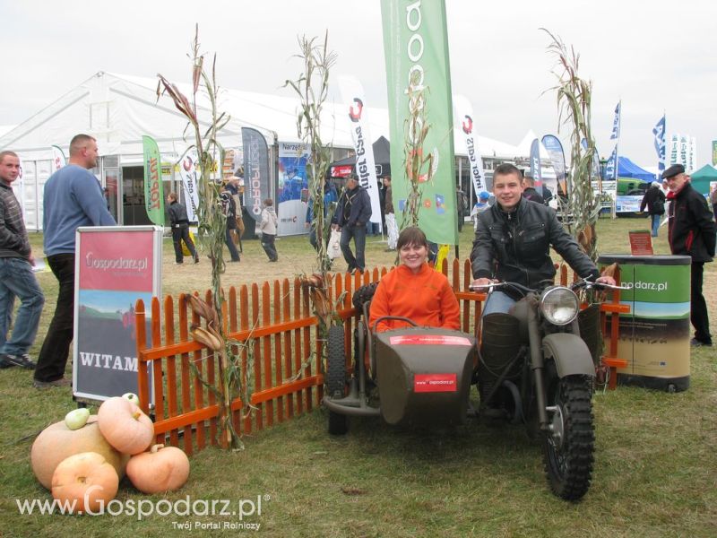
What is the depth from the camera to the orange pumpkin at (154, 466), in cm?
360.4
